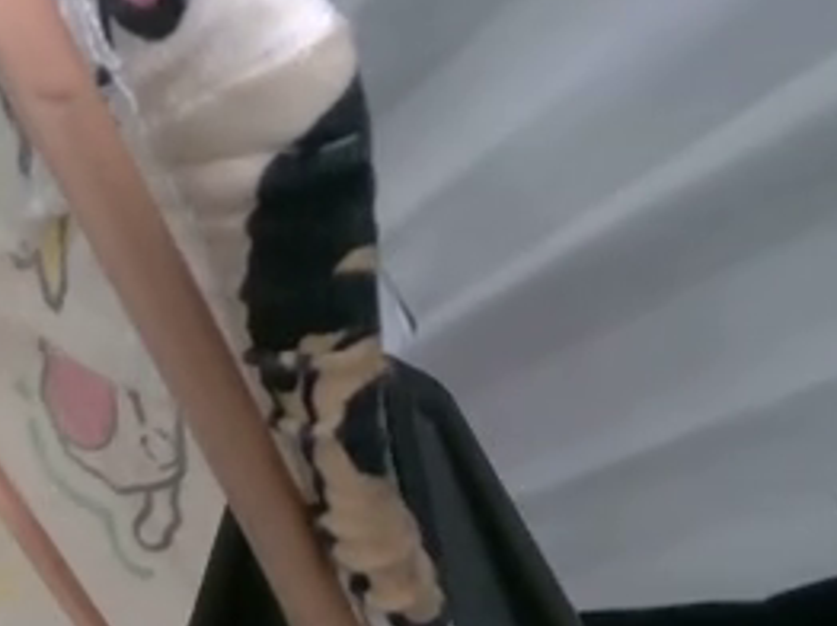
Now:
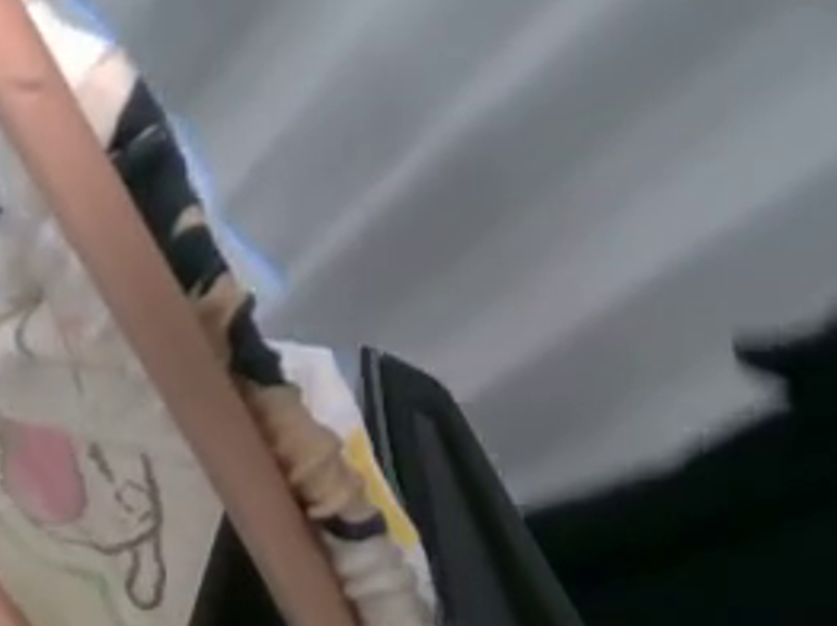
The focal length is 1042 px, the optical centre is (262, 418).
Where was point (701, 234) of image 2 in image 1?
[815, 373]
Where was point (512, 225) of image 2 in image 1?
[619, 325]
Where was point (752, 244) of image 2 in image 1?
out of view
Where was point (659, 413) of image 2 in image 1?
[735, 545]
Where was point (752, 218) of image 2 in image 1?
out of view
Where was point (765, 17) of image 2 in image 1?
out of view
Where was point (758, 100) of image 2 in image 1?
out of view
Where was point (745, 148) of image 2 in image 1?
out of view
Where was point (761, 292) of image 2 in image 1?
out of view
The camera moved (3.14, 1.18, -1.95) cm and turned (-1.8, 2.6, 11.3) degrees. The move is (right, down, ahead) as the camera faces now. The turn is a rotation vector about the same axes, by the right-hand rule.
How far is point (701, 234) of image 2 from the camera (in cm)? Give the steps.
Match in image 1: (815, 373)
Lens distortion: small
Without the rotation = (815, 373) rotated by (1.8, -2.6, -11.3) degrees = (736, 241)
Shift in x = 736 - 701 = 35 px
Pixels from centre = 736 - 262 = 474 px
Depth = (focal length × move right - pixels from centre × move ahead) / shift = (1042 × 3.14 - 474 × (-1.95)) / 35 = (3271.88 - (-924.3)) / 35 = 4196.18 / 35 = 119.9 cm
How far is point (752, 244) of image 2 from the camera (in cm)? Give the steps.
Match in image 1: out of view, so can't triangulate
Estimated depth ≈ 114.3 cm
